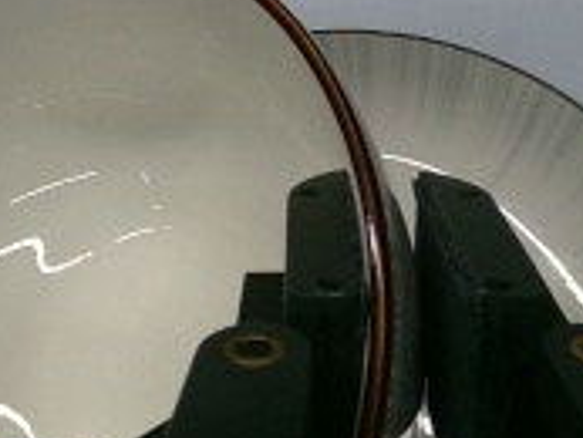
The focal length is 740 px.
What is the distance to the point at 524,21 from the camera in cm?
22.1

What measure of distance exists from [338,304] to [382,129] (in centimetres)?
12.9

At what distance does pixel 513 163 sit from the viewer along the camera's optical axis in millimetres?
184

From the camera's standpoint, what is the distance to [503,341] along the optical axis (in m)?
0.072

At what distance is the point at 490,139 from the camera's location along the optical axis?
0.612ft

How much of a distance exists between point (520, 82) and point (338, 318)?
125mm

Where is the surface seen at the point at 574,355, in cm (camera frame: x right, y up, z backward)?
(2.6, -1.2, -6.6)

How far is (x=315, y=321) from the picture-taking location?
73mm

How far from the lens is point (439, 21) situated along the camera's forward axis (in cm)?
22.7

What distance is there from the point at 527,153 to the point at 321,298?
0.124m

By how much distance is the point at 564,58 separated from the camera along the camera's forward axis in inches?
8.35

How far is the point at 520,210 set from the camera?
184 millimetres

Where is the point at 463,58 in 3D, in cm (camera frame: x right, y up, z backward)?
(4.4, 4.1, -18.5)

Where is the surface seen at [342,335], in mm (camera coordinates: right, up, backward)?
(5, -12, -74)

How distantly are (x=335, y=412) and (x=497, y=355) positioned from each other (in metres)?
0.017

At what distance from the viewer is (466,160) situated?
0.191 meters

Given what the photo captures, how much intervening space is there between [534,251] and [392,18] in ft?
0.303
